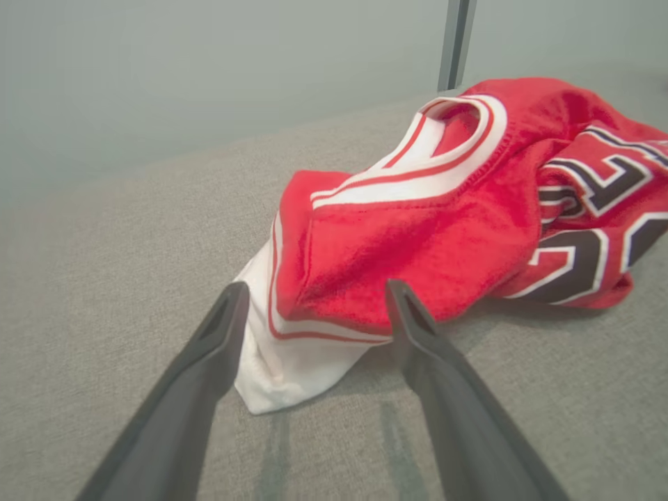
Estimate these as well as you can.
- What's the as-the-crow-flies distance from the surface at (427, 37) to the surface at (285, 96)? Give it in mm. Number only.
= 299
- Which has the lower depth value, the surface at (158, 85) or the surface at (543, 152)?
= surface at (543, 152)
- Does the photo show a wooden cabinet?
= no
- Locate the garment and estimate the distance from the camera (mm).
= (435, 216), 149 millimeters
